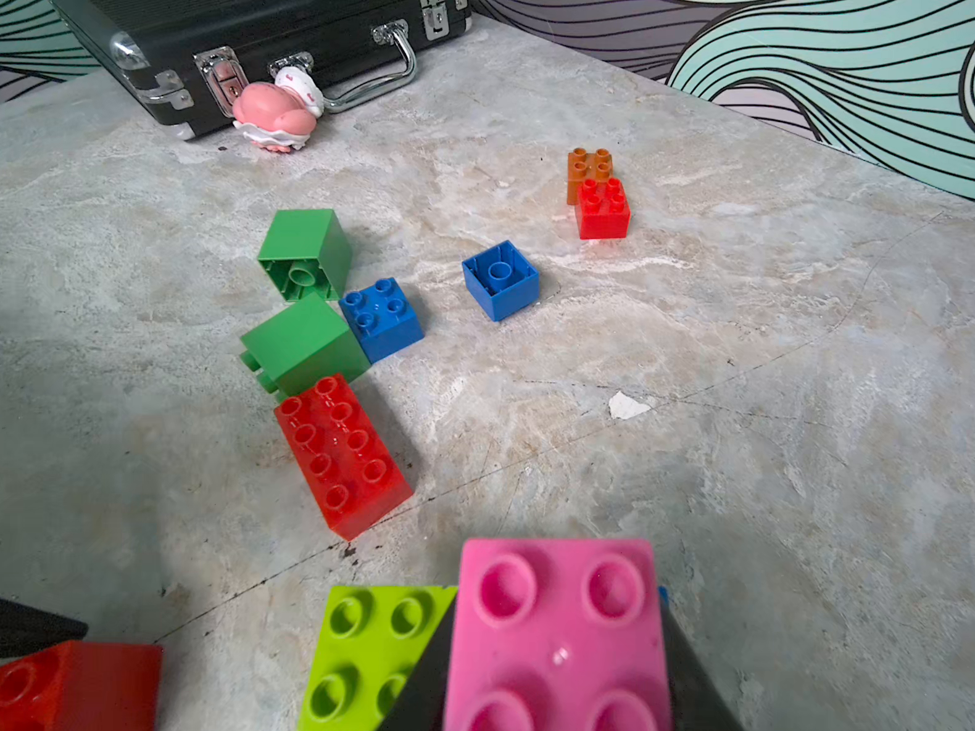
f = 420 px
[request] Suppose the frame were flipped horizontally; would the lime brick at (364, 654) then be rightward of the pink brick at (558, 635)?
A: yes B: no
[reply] A
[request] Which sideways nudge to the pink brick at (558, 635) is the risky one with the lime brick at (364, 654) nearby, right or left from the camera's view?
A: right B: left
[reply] B
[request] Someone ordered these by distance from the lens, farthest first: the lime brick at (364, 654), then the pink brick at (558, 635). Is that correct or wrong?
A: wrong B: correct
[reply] B
